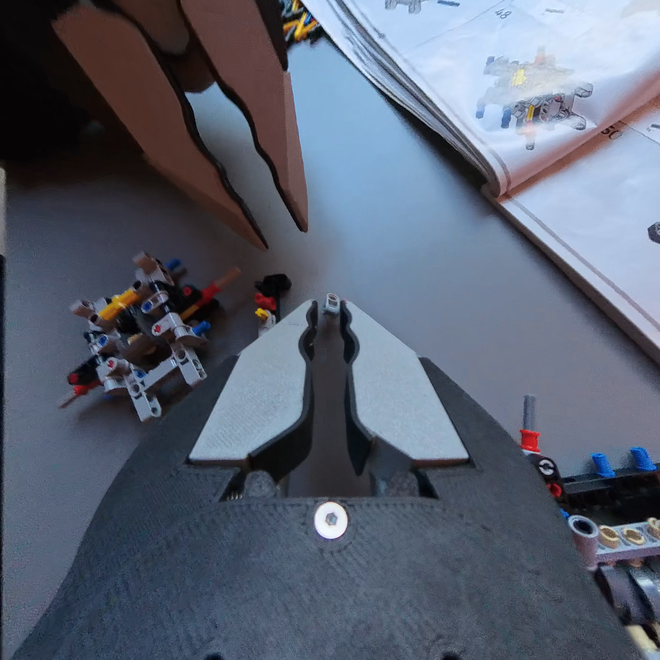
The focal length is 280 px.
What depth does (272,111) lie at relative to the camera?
11.6 cm

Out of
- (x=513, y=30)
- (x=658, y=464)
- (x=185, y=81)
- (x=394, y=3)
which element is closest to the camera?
(x=658, y=464)

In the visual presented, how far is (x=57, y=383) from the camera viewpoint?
182 mm

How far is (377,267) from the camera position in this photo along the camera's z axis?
163 mm

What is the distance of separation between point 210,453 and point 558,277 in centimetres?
17.7

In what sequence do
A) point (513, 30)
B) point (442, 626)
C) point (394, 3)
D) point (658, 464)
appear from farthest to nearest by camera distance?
point (394, 3), point (513, 30), point (658, 464), point (442, 626)

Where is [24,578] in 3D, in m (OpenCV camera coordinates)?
(-0.171, 0.139, 0.156)

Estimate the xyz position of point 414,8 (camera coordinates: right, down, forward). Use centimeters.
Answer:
(5.9, -22.5, 19.4)

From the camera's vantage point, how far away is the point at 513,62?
0.162 m

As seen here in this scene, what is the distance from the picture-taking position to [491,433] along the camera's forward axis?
70 mm

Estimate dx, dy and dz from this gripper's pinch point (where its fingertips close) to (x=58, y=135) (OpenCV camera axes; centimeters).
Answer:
(-22.0, -14.4, 7.2)

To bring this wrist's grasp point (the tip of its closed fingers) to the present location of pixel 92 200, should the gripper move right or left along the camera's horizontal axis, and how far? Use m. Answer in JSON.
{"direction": "left", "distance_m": 0.184}

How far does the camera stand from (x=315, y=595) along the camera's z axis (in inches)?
1.63

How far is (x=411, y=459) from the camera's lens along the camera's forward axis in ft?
0.209

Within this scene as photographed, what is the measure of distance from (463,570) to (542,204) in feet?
0.582

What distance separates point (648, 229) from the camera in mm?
137

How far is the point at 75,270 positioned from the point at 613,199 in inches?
13.32

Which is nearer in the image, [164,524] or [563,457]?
[164,524]

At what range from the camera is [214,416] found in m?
0.074

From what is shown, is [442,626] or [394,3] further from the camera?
[394,3]

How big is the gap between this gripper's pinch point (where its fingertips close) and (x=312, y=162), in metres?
0.107

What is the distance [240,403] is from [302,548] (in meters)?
0.041

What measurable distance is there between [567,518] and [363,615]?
0.102 m

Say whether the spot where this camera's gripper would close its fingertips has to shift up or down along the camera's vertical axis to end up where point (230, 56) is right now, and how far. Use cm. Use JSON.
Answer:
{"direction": "up", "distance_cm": 9.0}

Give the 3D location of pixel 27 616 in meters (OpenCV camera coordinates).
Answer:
(-0.165, 0.156, 0.151)

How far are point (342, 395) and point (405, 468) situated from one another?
8.7cm

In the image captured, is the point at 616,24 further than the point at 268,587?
Yes
